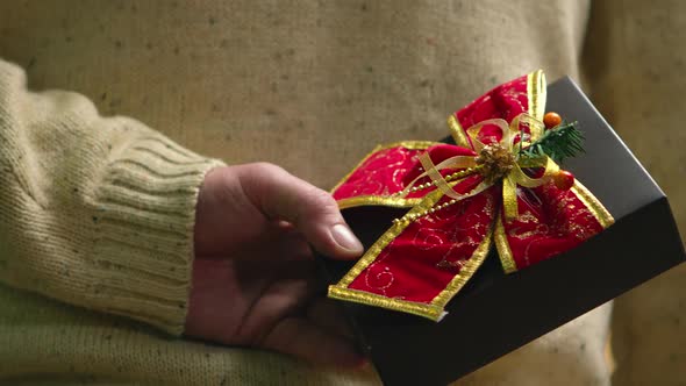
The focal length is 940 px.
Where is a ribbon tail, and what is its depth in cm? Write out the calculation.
Pixel: (423, 257)
Edge pixels: (340, 299), (498, 206)
Apparent size = √((498 − 340)² + (299 − 206)²) = 183 px
True size ≈ 8.5 cm
Depth = focal length × true size / apparent size = 940 × 8.5 / 183 = 43.7 cm
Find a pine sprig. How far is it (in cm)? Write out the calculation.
Pixel: (557, 143)
Edge pixels: (520, 154), (583, 135)
Apparent size = √((583 − 520)² + (154 − 135)²) = 66 px
True size ≈ 3.0 cm
Depth = focal length × true size / apparent size = 940 × 3.0 / 66 = 42.7 cm
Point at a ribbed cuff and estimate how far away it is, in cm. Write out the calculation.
Pixel: (148, 230)
Edge pixels: (138, 319), (157, 135)
Apparent size = √((157 − 138)² + (319 − 135)²) = 185 px
True size ≈ 9.5 cm
Depth = focal length × true size / apparent size = 940 × 9.5 / 185 = 48.3 cm
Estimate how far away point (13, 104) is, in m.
0.487
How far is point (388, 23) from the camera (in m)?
0.548
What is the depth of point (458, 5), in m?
0.551
